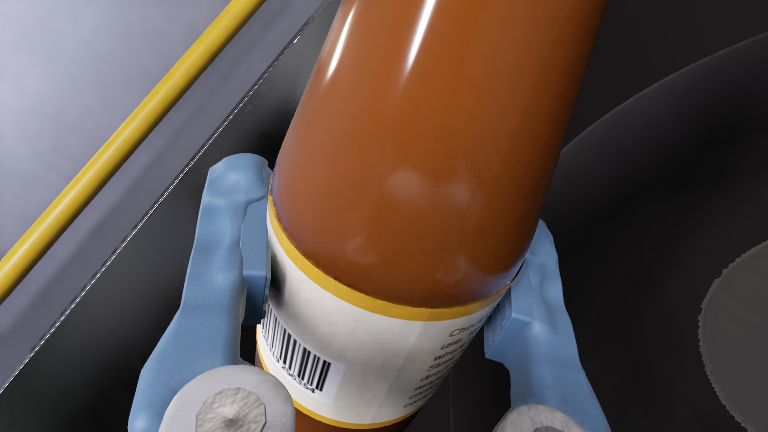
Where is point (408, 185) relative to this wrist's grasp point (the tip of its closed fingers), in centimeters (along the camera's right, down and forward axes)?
(0.4, -0.5, -5.6)

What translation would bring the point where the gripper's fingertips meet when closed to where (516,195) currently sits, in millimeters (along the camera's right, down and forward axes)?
(22, -3, -52)

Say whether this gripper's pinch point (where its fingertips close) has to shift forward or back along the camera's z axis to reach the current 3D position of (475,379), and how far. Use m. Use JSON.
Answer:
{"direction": "forward", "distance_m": 0.095}

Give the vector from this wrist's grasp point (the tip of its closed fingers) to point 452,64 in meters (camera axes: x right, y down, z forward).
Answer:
(0.009, -0.020, -0.065)

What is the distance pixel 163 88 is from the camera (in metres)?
0.426

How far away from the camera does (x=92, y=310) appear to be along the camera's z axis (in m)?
0.387

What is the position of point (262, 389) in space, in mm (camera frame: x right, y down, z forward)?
(-18, 26, 65)

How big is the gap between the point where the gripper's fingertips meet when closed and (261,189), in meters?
0.036

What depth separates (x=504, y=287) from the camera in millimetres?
89

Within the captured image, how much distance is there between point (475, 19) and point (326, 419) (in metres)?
0.101

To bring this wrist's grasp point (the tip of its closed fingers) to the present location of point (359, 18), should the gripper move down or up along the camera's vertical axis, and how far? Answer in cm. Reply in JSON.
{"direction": "up", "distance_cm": 2.9}

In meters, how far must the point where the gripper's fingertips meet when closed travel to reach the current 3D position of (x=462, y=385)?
0.127

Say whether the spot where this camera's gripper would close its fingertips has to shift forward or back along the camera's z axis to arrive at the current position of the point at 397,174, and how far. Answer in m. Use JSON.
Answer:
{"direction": "back", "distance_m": 0.057}

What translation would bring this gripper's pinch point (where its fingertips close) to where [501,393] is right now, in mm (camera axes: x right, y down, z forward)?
(61, 92, 102)

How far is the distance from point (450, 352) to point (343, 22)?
7.1cm

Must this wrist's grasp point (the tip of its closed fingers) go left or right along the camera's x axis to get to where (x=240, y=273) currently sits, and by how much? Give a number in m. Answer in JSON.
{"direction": "left", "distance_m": 0.027}

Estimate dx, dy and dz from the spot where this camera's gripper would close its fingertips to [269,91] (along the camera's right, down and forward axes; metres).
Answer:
(-0.114, -0.124, 0.307)

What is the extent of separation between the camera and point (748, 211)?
0.703 feet

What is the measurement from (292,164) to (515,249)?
0.146ft

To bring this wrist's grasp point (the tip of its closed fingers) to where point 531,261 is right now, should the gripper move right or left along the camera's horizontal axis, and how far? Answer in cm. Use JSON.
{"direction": "right", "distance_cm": 3.7}
